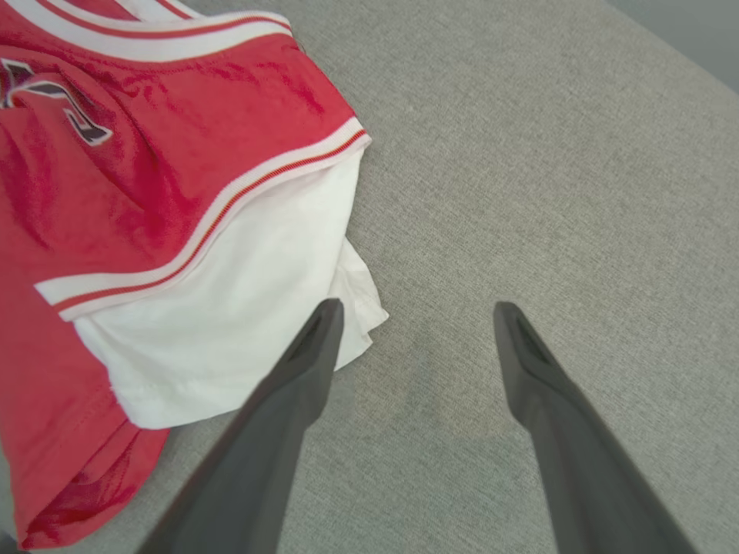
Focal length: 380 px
**Question:** Which sits closer to the camera, the spot at pixel (436,173) or the spot at pixel (521,335), in this frame?
**Answer:** the spot at pixel (521,335)

**Question:** Which sits closer to the camera, the spot at pixel (75,168) or the spot at pixel (650,269), in this frame?
**Answer:** the spot at pixel (75,168)

**Question:** Work out how far the spot at pixel (392,386) is from the camera's viewpoint. Roughly is fine. Spell it out.
**Answer:** nineteen centimetres

**Question:** Looking at this photo, what's the depth of the spot at pixel (68,513)? Roughly is fine. Spell it out.
**Answer:** eighteen centimetres

**Question:** From the viewpoint of this shot, is the spot at pixel (694,482) under 10 centimetres away?
**Answer:** no

